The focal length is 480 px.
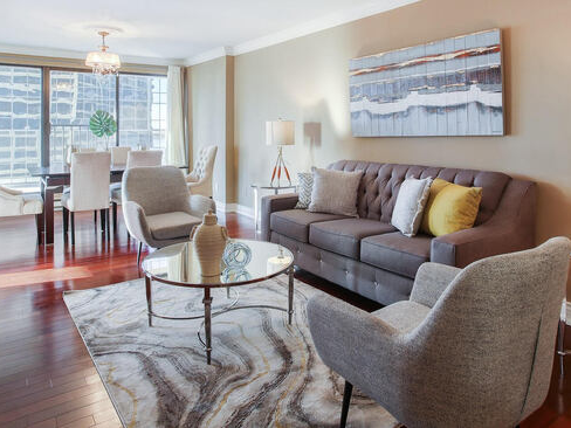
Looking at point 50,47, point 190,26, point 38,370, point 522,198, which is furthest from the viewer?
point 50,47

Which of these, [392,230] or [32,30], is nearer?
[392,230]

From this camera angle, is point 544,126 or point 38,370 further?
point 544,126

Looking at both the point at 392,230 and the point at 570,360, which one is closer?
the point at 570,360

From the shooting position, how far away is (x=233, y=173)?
7.07 meters

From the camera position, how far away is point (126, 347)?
2.61 meters

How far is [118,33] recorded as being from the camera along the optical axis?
19.4 feet

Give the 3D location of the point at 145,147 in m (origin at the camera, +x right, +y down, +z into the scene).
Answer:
(-1.99, -0.94, 6.83)

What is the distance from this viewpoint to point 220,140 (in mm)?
7113

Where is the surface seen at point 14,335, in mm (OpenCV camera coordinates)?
(-1572, 702, 2772)

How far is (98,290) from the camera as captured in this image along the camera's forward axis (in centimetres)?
356

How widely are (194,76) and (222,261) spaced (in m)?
5.68

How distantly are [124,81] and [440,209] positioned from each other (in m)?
6.29

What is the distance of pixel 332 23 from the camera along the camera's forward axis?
4.93 metres

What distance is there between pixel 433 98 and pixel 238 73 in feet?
12.0

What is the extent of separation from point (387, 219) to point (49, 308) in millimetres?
2542

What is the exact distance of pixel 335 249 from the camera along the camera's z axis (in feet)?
11.4

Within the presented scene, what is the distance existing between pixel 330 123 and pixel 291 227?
5.35ft

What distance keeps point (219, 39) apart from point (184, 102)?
76.7 inches

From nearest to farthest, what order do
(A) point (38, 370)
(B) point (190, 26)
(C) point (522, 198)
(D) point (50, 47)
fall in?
(A) point (38, 370) → (C) point (522, 198) → (B) point (190, 26) → (D) point (50, 47)

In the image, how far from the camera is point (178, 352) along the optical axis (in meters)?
2.56

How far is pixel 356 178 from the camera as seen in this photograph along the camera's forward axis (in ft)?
13.5

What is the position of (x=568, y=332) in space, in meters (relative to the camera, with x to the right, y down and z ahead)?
(1.71, 0.72, 2.96)
